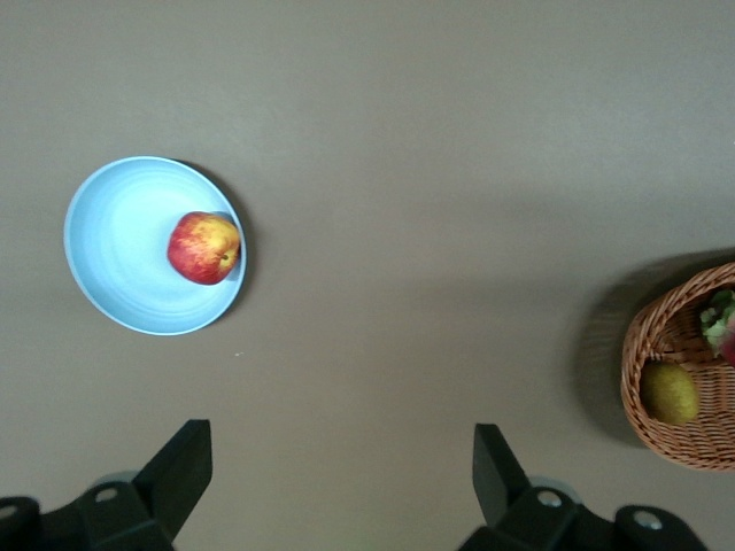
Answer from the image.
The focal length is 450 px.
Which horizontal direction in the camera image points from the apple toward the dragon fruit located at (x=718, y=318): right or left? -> Right.
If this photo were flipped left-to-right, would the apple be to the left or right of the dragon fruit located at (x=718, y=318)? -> Right.
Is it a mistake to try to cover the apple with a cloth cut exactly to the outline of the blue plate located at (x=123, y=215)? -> No.
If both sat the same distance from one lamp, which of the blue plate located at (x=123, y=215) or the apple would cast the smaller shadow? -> The apple.
